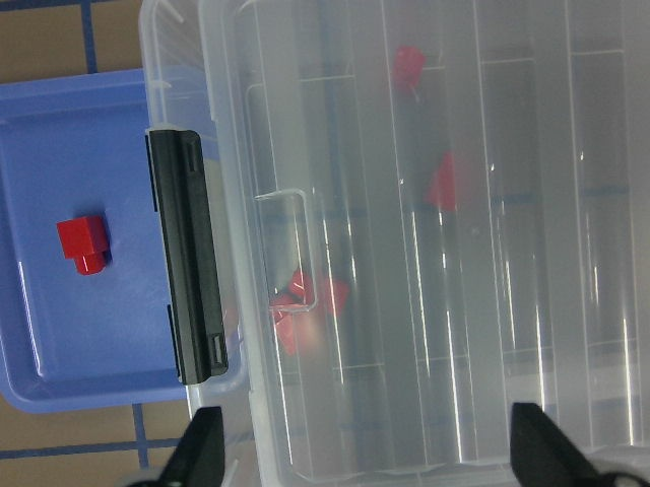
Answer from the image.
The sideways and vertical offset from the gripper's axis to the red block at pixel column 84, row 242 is 26 centimeters to the left and 3 centimeters up.
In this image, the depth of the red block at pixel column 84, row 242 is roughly 48 centimeters.
